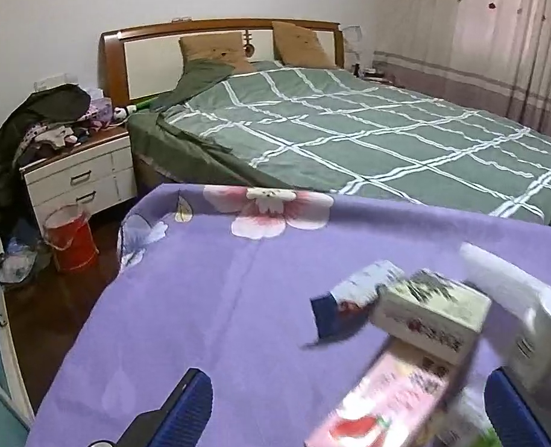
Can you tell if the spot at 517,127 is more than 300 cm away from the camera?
No
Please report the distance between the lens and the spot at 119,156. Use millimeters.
~1742 mm
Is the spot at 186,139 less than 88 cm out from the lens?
No
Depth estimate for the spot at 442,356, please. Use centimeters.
~21.6 cm
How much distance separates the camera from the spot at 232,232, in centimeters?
~44.1 cm
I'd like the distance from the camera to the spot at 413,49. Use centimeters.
~292.9 cm
